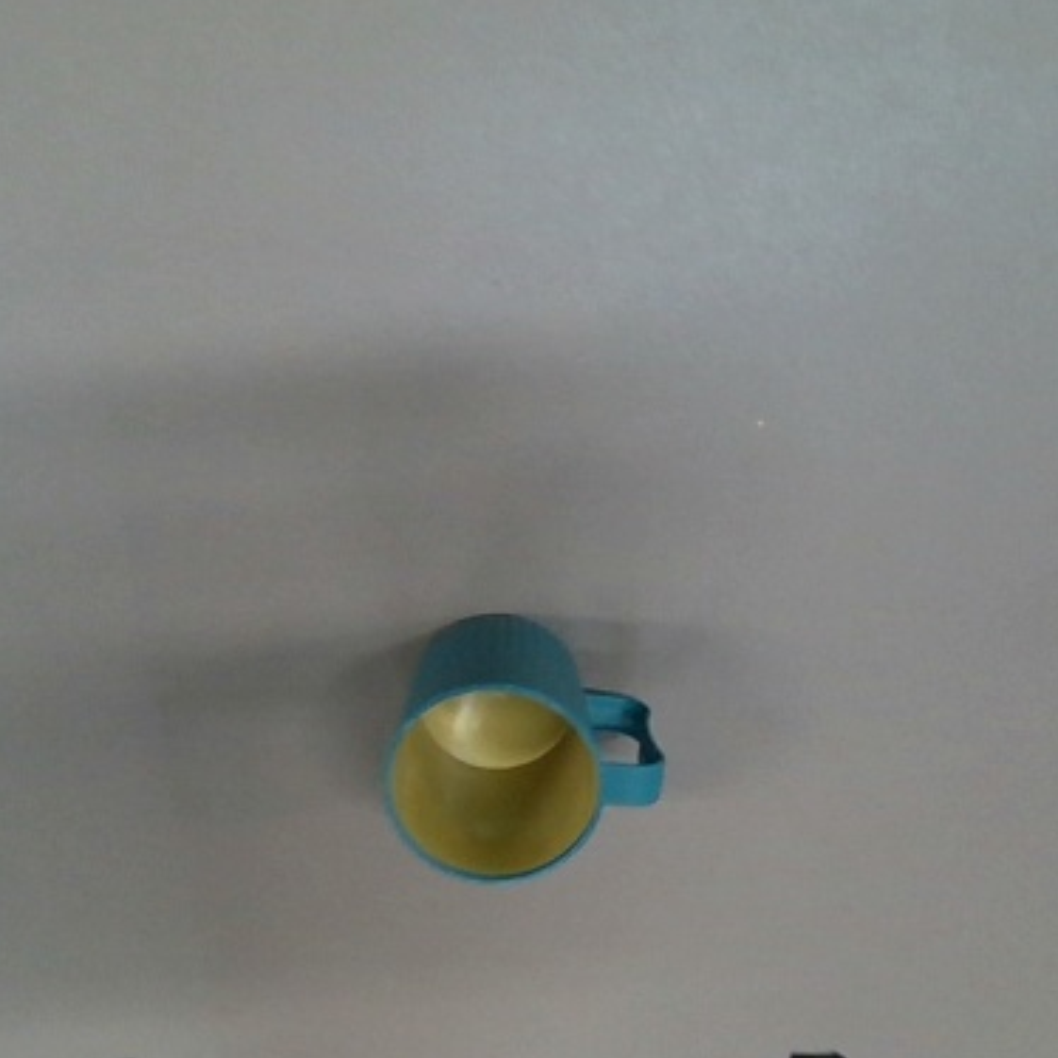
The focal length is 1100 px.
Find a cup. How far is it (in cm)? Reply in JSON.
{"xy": [504, 785], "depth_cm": 49.4}
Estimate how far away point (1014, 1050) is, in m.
0.57
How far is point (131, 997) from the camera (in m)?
0.56
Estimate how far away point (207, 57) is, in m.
0.41
